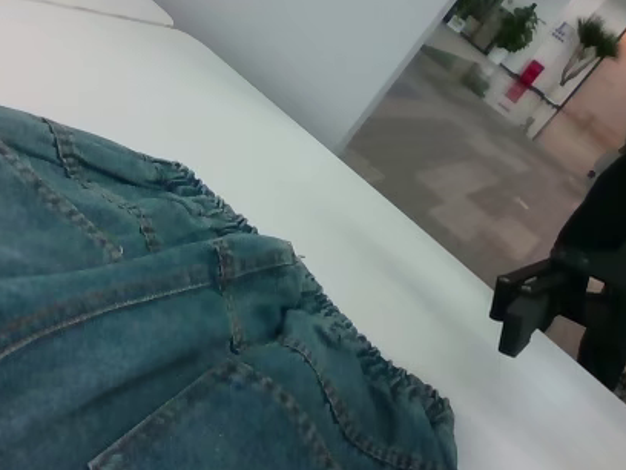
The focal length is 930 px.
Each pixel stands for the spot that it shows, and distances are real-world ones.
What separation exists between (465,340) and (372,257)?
92 mm

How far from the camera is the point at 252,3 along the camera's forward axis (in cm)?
92.8

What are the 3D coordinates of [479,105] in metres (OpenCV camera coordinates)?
(0.986, -0.770, 5.517)

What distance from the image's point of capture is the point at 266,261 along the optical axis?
1.600 feet

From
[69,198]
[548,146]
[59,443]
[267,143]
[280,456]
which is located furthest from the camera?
[548,146]

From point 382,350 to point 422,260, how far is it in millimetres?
223

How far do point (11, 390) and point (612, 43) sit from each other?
17.533 ft

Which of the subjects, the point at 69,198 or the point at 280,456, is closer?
the point at 280,456

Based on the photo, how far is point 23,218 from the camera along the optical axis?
418mm

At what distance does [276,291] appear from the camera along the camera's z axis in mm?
494

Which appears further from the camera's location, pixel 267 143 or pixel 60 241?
pixel 267 143

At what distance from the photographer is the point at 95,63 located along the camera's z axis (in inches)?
26.43

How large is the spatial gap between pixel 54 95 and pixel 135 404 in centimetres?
28.4

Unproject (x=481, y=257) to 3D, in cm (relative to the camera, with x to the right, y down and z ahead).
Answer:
(55.5, 7.3, 309.6)

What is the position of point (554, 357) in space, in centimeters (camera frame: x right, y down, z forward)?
(20.3, 10.2, 79.3)

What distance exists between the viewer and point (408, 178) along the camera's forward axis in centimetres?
334.8

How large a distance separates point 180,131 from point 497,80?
4935 mm

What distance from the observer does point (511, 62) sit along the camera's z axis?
17.656 feet

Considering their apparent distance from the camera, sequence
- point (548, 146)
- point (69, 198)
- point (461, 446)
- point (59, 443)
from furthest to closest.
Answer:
point (548, 146)
point (461, 446)
point (69, 198)
point (59, 443)

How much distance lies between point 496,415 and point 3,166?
0.340 metres

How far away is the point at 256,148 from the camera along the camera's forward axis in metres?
0.748

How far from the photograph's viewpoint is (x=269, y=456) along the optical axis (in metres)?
0.377

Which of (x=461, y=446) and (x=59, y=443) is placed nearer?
(x=59, y=443)
